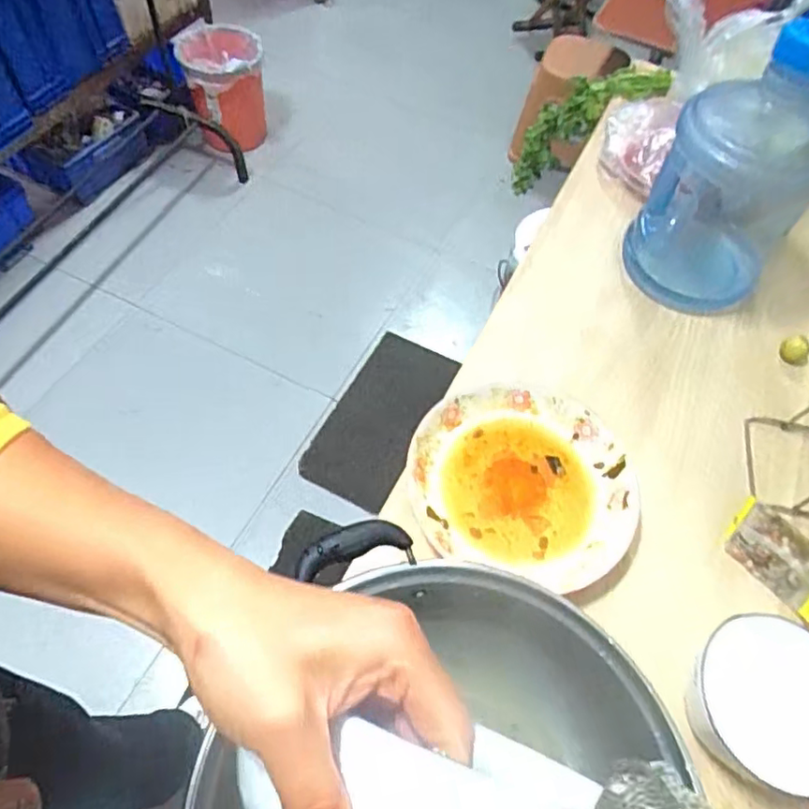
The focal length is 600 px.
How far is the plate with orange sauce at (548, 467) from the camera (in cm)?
55.0
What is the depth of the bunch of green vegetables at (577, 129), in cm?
96.6
